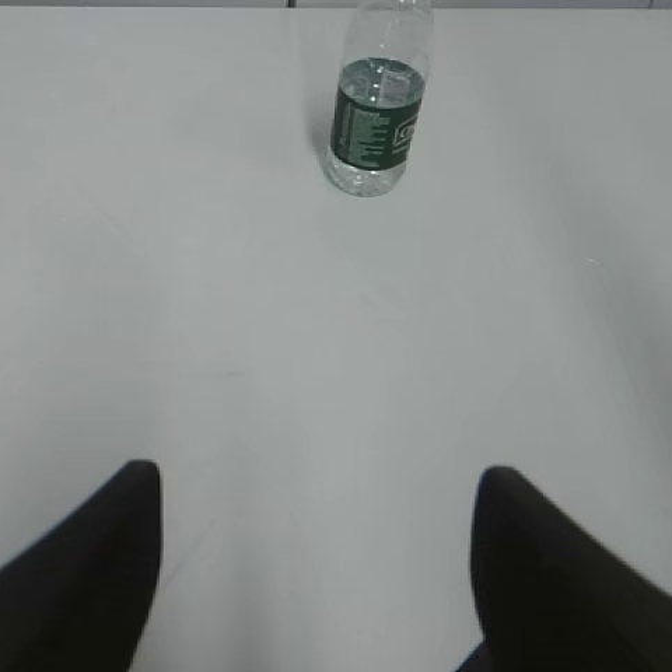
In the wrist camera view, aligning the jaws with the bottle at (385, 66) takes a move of forty-one millimetres right and sixty-one millimetres up.
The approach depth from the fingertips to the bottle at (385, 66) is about three hundred fifty-nine millimetres.
